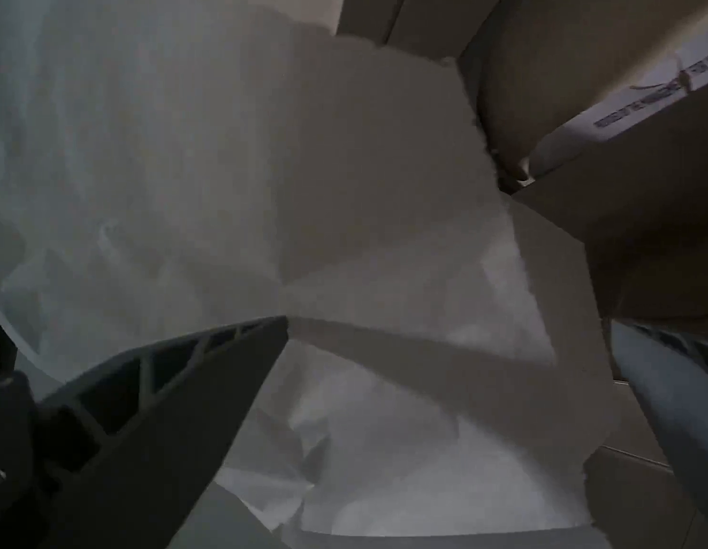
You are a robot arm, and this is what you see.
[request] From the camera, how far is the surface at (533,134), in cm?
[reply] Approx. 25 cm.
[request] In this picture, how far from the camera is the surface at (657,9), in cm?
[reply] Approx. 14 cm.
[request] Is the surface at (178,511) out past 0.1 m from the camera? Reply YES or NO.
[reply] NO.
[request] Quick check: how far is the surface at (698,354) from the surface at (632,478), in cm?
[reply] Approx. 143 cm.
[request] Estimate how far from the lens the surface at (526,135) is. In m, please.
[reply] Approx. 0.25 m.
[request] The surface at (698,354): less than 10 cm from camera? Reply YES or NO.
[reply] YES.
